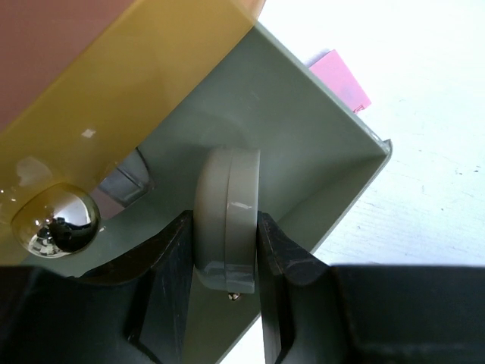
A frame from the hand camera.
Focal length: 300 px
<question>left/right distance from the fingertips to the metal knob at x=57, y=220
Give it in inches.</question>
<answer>Left by 1.8 in</answer>
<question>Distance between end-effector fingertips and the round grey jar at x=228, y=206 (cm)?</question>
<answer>About 2.3 cm</answer>
